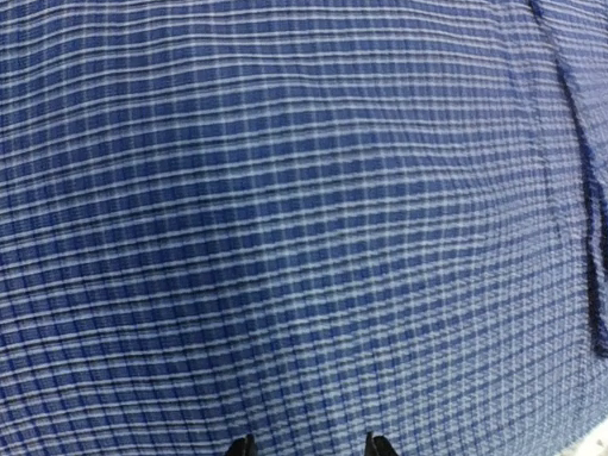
[request] Need depth of the spot at pixel (175,272) from the camera.
A: 12 centimetres
B: 21 centimetres
C: 7 centimetres
D: 4 centimetres
[reply] A: 12 centimetres
[request] What distance separates the spot at pixel (373,324) from the camera?
A: 4 centimetres
B: 7 centimetres
C: 26 centimetres
D: 14 centimetres
[reply] D: 14 centimetres
[request] How much is the distance from the spot at pixel (419,229) to the spot at pixel (373,324)?
A: 7 centimetres
B: 4 centimetres
C: 2 centimetres
[reply] B: 4 centimetres
[request] Is it the spot at pixel (419,229) or the spot at pixel (148,403) that's closer to the camera?
A: the spot at pixel (148,403)
B: the spot at pixel (419,229)
[reply] A: the spot at pixel (148,403)
[request] What's the distance between the spot at pixel (175,272) and the spot at pixel (287,75)?
A: 7 centimetres
B: 11 centimetres
[reply] A: 7 centimetres
[request] distance from camera to the spot at pixel (287,75)?
A: 7 centimetres
B: 13 centimetres
[reply] B: 13 centimetres
[request] In this photo, does the spot at pixel (99,10) lie less than 9 centimetres from the point the shot was taken from?
A: Yes
B: No
[reply] B: No
